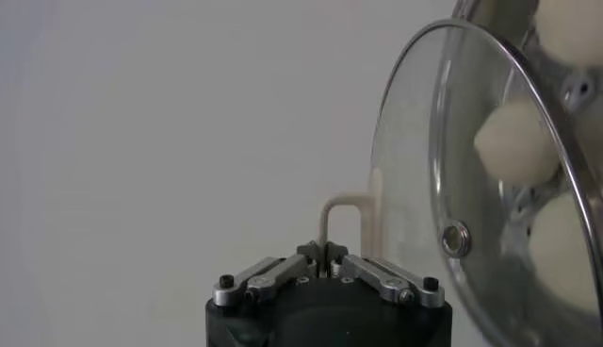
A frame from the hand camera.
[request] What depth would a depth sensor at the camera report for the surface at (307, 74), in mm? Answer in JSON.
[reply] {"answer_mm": 570}
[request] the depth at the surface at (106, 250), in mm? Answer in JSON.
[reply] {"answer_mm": 534}
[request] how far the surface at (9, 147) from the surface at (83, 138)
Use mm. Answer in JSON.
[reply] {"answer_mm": 119}
